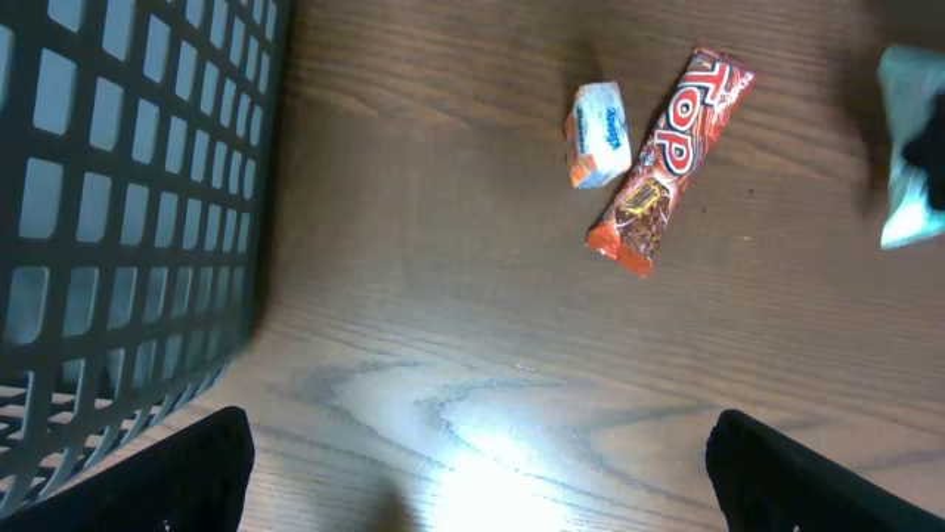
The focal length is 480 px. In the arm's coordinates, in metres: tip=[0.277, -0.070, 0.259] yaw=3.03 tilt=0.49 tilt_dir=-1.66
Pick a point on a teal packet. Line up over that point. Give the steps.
Teal packet: at (910, 73)
Where the gripper would land: (478, 325)
Gap right in the image ≈ 0.281 m
Gap up in the image ≈ 0.173 m
Image right, in the arm's axes = (cos(yaw), sin(yaw)) = (cos(3.03), sin(3.03)) = (-0.994, 0.111)
Image up, in the arm's axes = (-sin(yaw), cos(yaw)) = (-0.111, -0.994)
Move = gap right × image right + gap up × image up = 0.281 × (-0.994, 0.111) + 0.173 × (-0.111, -0.994) = (-0.299, -0.141) m
Goal = tip + move = (0.277, -0.070) + (-0.299, -0.141) = (-0.022, -0.211) m
Distance to move = √((-0.299)² + (-0.141)²) = 0.331 m
Lined up before moving (within 0.02 m)? 0.331 ≥ 0.02, so no
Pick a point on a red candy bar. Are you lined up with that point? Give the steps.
Red candy bar: at (716, 80)
Where the gripper would land: (478, 325)
Gap right in the image ≈ 0.167 m
Gap up in the image ≈ 0.179 m
Image right, in the arm's axes = (cos(yaw), sin(yaw)) = (cos(3.03), sin(3.03)) = (-0.994, 0.111)
Image up, in the arm's axes = (-sin(yaw), cos(yaw)) = (-0.111, -0.994)
Move = gap right × image right + gap up × image up = 0.167 × (-0.994, 0.111) + 0.179 × (-0.111, -0.994) = (-0.186, -0.159) m
Goal = tip + move = (0.277, -0.070) + (-0.186, -0.159) = (0.091, -0.229) m
Distance to move = √((-0.186)² + (-0.159)²) = 0.245 m
Lined up (within 0.02 m)? 0.245 ≥ 0.02, so no
